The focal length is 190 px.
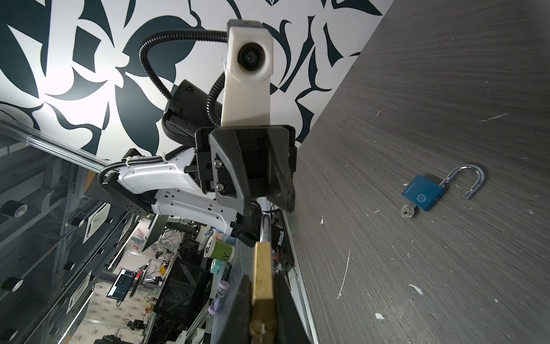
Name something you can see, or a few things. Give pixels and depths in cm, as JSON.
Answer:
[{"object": "green cup", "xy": [221, 253], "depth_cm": 78.1}]

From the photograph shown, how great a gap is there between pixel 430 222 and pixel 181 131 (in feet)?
1.112

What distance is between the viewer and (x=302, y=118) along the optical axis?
720mm

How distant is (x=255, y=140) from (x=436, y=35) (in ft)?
1.402

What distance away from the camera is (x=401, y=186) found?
0.979 ft

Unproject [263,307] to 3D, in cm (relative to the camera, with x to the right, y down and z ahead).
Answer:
(0.0, 4.4, 6.9)

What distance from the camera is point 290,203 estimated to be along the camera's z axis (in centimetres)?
12.6

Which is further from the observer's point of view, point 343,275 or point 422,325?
point 343,275

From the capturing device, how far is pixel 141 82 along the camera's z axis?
615 millimetres

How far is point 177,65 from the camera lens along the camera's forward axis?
0.604 meters

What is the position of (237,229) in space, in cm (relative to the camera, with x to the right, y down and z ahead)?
(-6.3, 12.7, 47.4)

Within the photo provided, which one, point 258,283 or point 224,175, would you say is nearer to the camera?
point 258,283

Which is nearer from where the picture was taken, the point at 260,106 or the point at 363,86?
the point at 260,106

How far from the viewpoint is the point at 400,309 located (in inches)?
9.30

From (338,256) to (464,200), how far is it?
195 millimetres

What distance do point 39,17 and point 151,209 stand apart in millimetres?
597

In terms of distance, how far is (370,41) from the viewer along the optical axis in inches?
21.56

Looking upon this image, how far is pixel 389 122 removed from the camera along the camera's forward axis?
0.368 m
